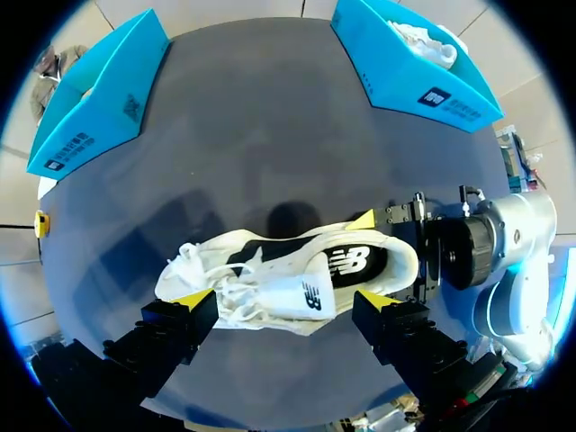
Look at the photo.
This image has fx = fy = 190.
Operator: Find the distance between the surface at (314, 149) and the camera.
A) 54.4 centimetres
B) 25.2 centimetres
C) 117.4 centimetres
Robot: B)
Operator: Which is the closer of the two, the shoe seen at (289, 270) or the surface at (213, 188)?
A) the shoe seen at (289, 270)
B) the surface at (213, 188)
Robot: A)
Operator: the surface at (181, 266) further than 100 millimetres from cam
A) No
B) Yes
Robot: B)
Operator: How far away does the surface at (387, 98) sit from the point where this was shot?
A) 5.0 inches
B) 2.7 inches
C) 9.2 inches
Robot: C)
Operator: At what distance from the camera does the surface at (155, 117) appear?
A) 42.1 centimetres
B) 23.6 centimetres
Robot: B)
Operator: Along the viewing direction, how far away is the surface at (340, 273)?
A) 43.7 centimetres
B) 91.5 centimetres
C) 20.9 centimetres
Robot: C)
